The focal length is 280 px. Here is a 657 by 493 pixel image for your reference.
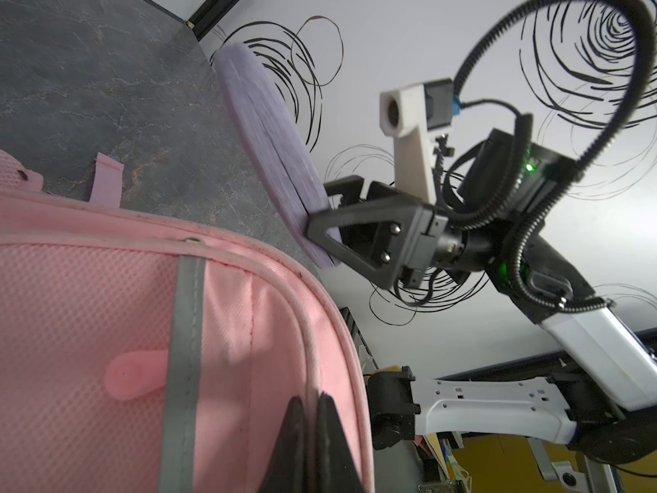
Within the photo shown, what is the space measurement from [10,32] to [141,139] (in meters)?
0.131

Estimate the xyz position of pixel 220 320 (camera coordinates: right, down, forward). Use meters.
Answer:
(-0.038, 0.024, 0.094)

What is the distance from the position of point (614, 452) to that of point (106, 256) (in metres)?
0.507

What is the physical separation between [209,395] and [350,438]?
1.96 inches

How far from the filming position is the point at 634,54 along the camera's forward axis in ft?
1.673

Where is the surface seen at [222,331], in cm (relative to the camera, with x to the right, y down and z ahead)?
(-3.7, 2.8, 9.3)

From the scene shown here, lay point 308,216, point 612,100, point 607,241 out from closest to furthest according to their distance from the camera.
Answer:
point 308,216, point 612,100, point 607,241

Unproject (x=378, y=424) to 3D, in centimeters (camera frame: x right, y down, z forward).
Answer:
(7.0, 23.8, 39.4)

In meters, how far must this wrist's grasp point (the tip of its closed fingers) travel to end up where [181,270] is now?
0.064

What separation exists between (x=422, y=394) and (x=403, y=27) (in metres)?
0.626

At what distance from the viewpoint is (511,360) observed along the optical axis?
707 mm

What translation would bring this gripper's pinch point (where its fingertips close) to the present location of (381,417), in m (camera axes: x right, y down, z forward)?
(0.080, 0.174, 0.298)

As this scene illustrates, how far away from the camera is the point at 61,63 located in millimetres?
285

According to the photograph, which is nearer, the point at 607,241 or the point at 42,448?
the point at 42,448

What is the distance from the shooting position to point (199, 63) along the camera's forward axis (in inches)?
21.73

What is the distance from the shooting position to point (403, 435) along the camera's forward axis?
39.4 cm

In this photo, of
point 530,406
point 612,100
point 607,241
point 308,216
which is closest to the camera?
point 308,216

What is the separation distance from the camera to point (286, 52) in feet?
2.020

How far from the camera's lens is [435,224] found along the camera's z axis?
211 mm

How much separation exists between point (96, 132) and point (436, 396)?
530 mm

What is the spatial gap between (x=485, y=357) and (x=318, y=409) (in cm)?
77.9

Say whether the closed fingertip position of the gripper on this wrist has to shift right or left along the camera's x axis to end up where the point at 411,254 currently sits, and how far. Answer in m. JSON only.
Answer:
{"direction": "right", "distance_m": 0.068}

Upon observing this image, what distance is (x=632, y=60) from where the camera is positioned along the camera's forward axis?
512 millimetres

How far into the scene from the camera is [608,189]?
567 millimetres

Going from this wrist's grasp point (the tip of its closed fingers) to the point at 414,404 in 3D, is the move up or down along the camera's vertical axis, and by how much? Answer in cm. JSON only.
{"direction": "down", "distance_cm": 15.5}

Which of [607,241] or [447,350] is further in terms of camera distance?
[447,350]

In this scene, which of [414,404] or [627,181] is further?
[627,181]
